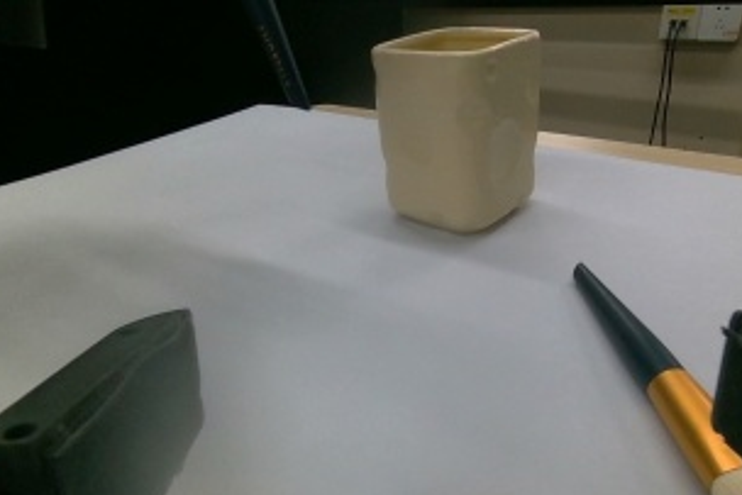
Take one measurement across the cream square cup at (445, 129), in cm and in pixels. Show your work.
True size ≈ 9.6 cm
Edge pixels: (379, 129), (535, 129)
Size in pixels = 535 - 379 = 156 px
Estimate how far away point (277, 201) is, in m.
0.410
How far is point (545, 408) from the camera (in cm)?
20.7
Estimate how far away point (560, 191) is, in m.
0.381
